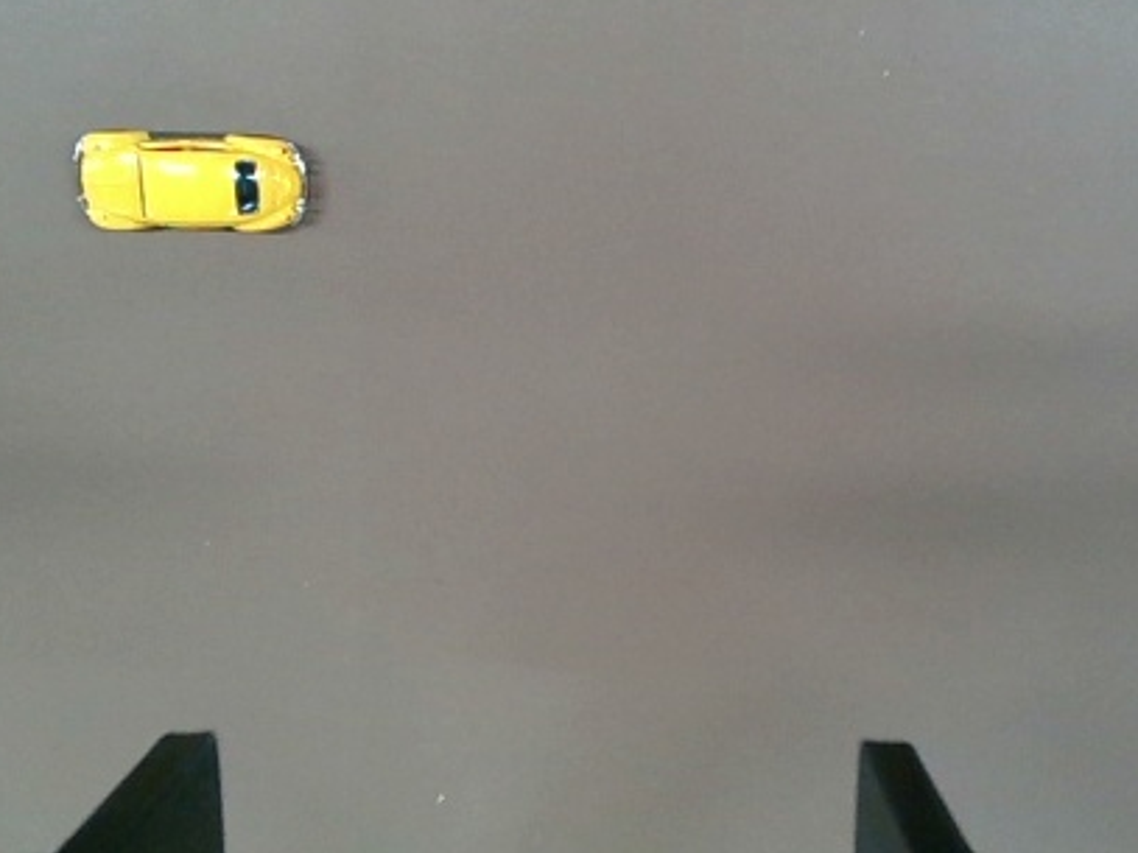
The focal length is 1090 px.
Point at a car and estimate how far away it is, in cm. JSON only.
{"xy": [143, 183], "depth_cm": 50.6}
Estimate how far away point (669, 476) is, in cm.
58.8
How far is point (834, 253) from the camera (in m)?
0.56
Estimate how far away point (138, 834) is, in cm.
12.4
